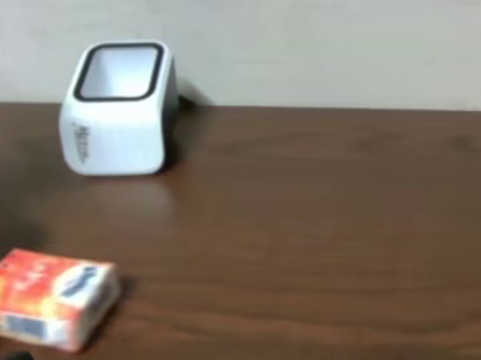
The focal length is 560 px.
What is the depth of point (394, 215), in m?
0.427
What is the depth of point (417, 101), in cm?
59.3
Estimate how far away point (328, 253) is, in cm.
38.9
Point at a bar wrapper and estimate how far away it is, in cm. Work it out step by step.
Position in the image: (45, 297)
Opposite edges: (36, 344), (50, 254)
Apparent span = sqrt((50 - 36)**2 + (344 - 254)**2) = 91 px
True span ~ 5.4 cm
Depth = focal length * true span / apparent span = 560 * 5.4 / 91 = 33.2 cm
